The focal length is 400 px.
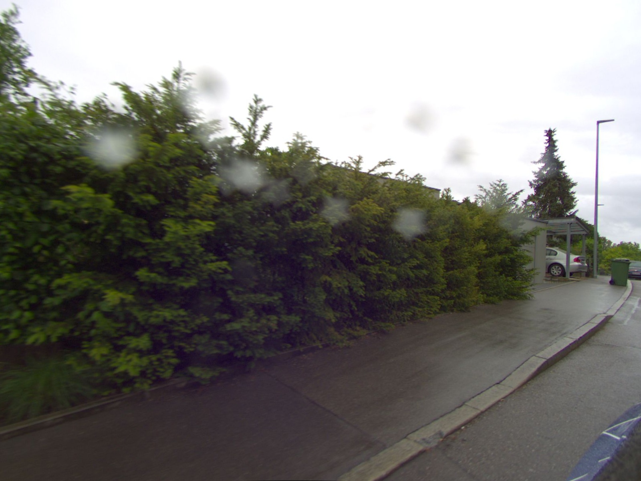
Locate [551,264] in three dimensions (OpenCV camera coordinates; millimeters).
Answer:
(11247, 1137, 20194)

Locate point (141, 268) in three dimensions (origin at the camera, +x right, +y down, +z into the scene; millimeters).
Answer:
(-1484, 222, 3206)

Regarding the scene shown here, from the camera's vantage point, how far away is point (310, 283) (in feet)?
15.7

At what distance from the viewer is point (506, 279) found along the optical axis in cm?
1017

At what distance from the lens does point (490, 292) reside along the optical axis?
9.61 metres

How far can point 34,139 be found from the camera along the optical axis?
3329 millimetres

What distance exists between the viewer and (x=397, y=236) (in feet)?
20.7

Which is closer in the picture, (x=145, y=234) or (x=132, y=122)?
(x=145, y=234)

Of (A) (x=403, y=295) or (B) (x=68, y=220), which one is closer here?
(B) (x=68, y=220)

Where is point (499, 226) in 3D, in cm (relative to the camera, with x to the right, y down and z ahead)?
(454, -35, 1045)

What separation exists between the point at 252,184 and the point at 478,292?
652 cm

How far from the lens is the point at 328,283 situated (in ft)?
16.6

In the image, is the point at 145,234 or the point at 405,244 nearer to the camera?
the point at 145,234

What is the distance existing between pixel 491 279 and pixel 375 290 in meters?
4.65

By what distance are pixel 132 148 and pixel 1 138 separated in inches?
37.3

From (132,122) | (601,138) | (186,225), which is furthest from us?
(601,138)

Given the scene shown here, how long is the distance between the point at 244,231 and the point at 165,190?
32.7 inches

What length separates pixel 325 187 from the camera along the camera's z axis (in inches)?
199

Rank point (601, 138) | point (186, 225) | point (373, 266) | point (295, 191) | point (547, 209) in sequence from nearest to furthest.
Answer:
point (186, 225) < point (295, 191) < point (373, 266) < point (601, 138) < point (547, 209)

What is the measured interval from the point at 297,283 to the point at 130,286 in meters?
2.08

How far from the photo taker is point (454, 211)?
796cm

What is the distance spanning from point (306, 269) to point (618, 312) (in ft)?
25.9

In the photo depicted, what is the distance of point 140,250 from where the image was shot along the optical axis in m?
3.28
